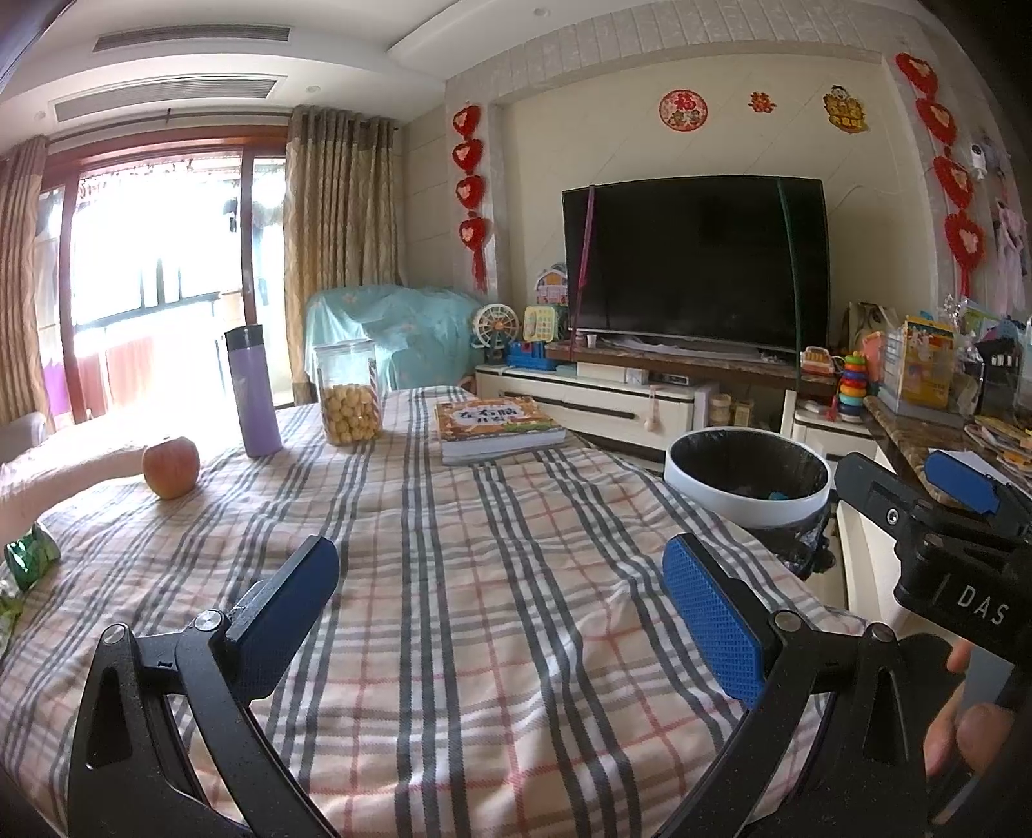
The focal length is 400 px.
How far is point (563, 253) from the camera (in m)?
2.01
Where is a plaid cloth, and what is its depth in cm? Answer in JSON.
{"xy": [500, 670], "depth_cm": 19.8}
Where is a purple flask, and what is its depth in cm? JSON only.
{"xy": [245, 344], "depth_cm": 49.3}
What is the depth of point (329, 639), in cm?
21.9
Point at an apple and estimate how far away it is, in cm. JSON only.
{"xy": [173, 461], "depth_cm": 39.7}
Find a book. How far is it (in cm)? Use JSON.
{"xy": [478, 428], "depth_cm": 52.7}
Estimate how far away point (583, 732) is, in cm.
15.0
